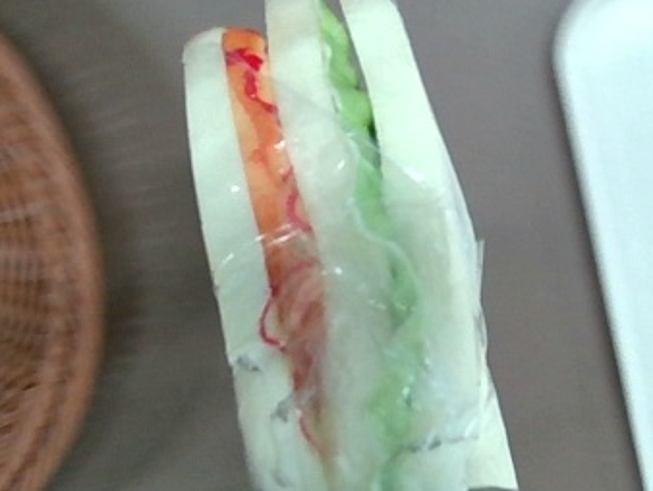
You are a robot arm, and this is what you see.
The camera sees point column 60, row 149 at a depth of 301 mm.
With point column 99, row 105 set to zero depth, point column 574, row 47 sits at -49 mm.
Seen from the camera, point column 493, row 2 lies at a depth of 308 mm.
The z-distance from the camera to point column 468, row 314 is 122 mm.
